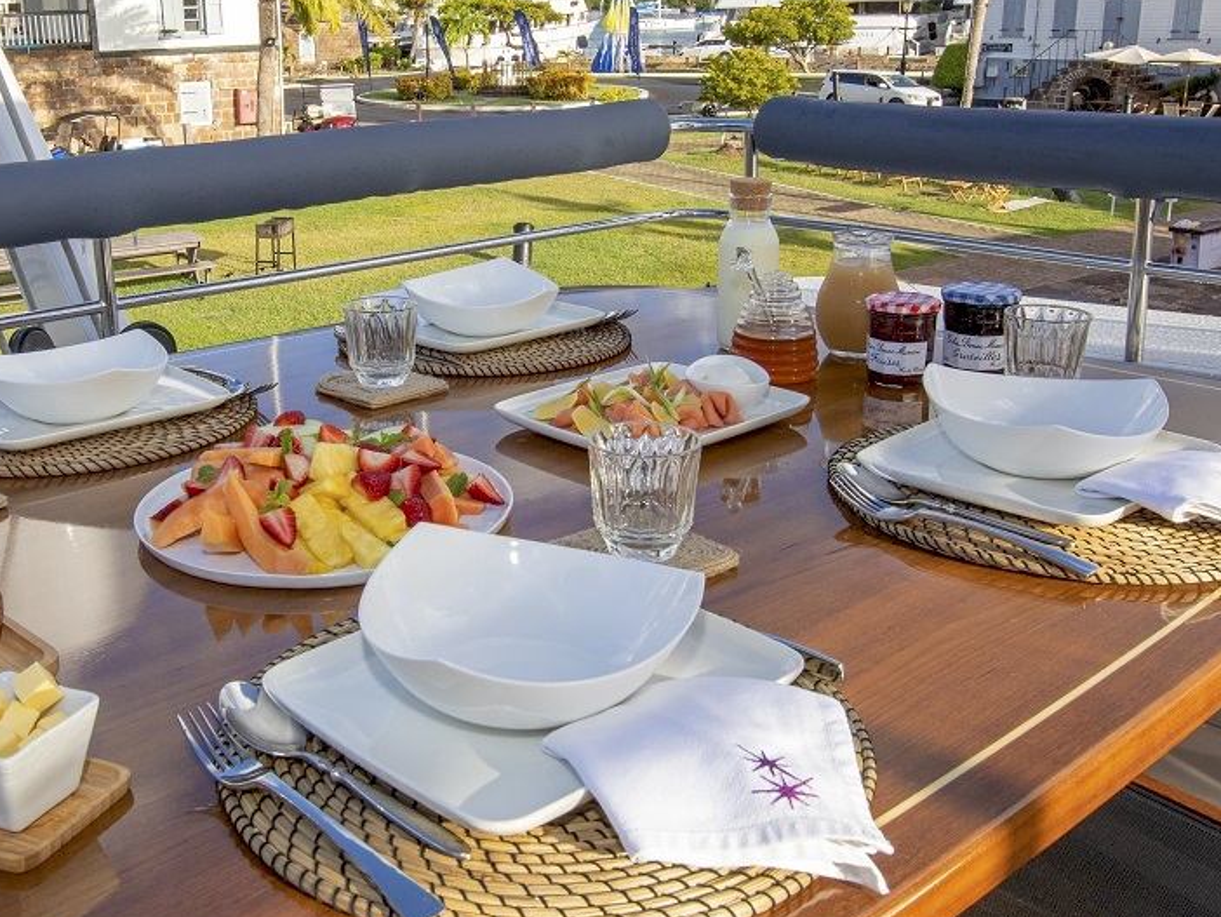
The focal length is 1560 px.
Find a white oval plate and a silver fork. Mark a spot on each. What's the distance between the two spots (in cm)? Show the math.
White oval plate: at (251, 571), depth ≈ 116.5 cm
Silver fork: at (263, 778), depth ≈ 86.7 cm
Difference in the image plane ≈ 8.8 cm
Depth difference = 116.5 − 86.7 = 29.8 cm
Total distance = √(difference in the image plane² + depth difference²) = √(8.8² + 29.8²) = 31.1 cm
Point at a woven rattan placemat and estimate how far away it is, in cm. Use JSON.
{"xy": [519, 869], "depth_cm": 79.8}
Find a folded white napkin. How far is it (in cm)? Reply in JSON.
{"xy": [729, 776], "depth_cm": 83.4}
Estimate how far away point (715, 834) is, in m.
0.804
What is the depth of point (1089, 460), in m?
1.283
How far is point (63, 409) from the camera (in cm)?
151.5
